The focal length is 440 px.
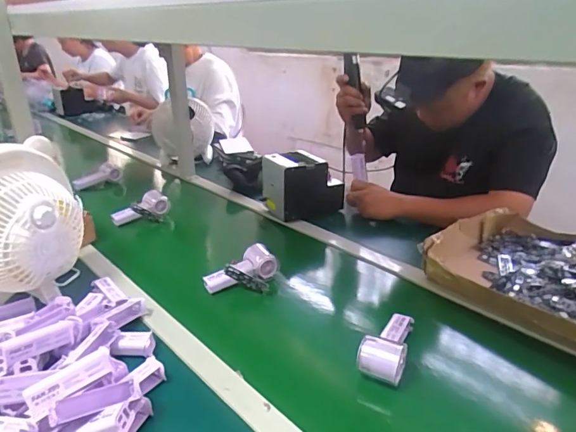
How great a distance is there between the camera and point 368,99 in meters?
1.110

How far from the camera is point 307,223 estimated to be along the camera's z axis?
110.8cm

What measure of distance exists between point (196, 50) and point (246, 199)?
97.2 cm

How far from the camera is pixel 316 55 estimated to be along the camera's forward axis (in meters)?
2.605

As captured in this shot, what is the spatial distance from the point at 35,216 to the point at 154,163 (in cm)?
94.7

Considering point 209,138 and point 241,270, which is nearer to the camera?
point 241,270

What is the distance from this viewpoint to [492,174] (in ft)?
3.626

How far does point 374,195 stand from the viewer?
1111mm

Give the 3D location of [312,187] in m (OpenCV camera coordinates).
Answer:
(0.061, -0.073, 1.113)

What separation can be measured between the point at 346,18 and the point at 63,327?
570 millimetres

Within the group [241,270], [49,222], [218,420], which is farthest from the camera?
[241,270]

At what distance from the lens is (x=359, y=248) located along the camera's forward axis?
1.003 metres

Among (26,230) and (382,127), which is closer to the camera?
(26,230)

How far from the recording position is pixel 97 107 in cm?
256.9

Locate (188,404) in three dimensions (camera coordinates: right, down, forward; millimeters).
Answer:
(-133, 252, 588)

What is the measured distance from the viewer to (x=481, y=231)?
994 millimetres

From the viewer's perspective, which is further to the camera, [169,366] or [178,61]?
[178,61]

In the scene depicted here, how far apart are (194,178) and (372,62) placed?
1403 mm

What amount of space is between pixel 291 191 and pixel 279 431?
638 mm

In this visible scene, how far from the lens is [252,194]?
4.132ft

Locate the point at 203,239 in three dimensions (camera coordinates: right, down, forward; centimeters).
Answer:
(-29.9, 8.1, 155.4)

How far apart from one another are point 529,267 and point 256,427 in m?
0.622

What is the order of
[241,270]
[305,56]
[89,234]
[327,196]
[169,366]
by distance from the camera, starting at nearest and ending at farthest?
1. [169,366]
2. [241,270]
3. [89,234]
4. [327,196]
5. [305,56]
